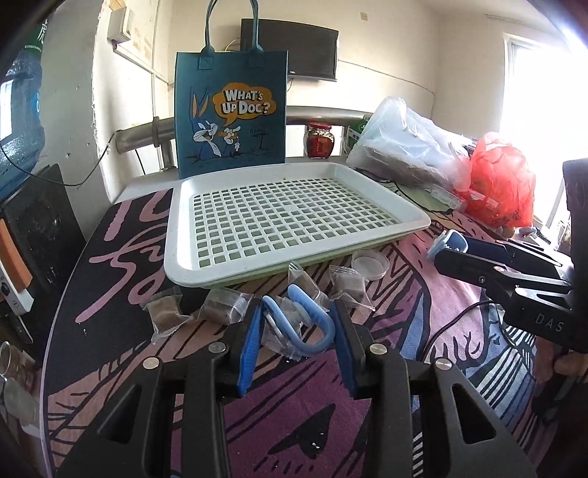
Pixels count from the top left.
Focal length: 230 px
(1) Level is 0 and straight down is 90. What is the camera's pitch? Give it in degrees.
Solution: 35
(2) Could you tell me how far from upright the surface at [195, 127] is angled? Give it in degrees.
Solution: 5
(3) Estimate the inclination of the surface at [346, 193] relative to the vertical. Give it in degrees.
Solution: 89
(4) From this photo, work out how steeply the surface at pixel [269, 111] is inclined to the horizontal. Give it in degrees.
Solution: 88
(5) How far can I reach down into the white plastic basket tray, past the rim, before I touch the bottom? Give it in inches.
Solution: 1.1
